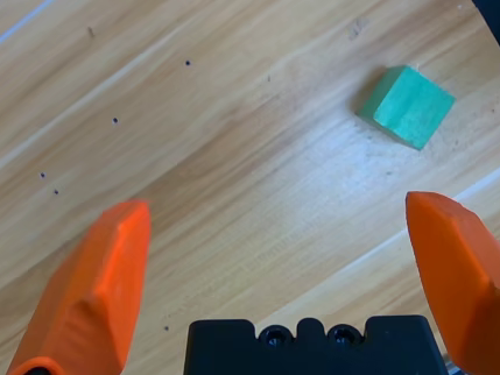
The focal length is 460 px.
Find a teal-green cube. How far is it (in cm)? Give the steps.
Position in the image: (408, 105)
Edge pixels: (376, 85), (437, 126)
Size in pixels = √((437 - 376)² + (126 - 85)²) = 73 px
Physical size ≈ 5.0 cm
Depth = focal length · physical size / size in pixels = 460 · 5.0 / 73 = 31.5 cm
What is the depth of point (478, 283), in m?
0.10
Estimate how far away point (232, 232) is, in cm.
35.1
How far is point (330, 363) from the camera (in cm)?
7.3
